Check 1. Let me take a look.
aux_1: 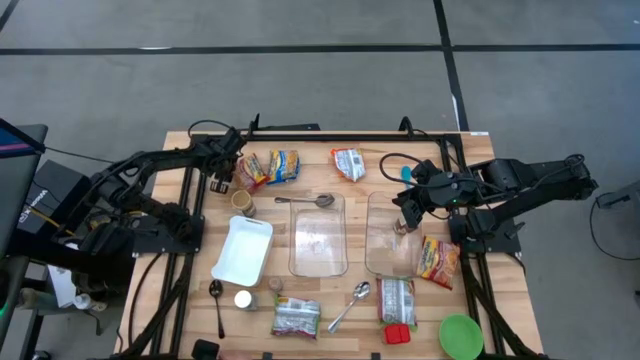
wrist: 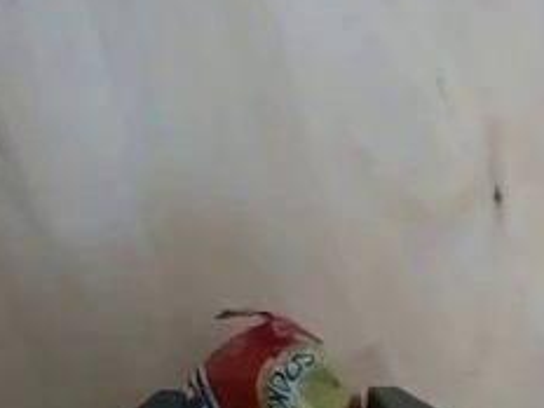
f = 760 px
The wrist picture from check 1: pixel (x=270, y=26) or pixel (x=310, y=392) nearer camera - Pixel (x=310, y=392)
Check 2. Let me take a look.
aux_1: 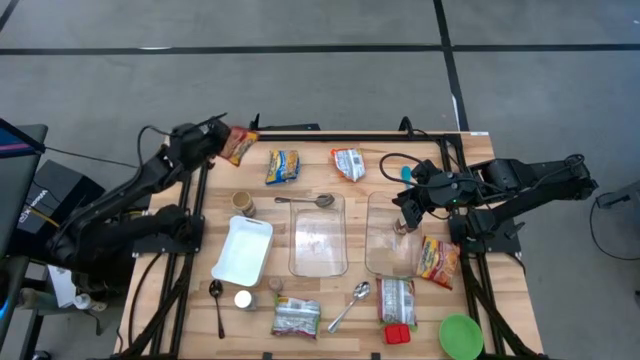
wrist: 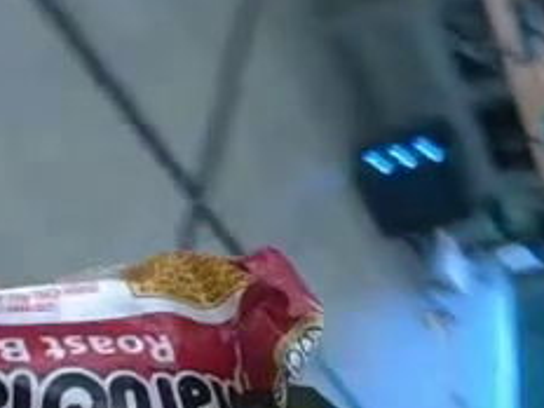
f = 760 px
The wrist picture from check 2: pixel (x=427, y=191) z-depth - 379.9 cm
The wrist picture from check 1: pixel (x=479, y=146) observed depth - 13.8 cm
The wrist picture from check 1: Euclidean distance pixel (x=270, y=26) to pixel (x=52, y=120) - 3.7 cm
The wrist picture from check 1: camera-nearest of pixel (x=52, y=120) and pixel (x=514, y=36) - Pixel (x=52, y=120)
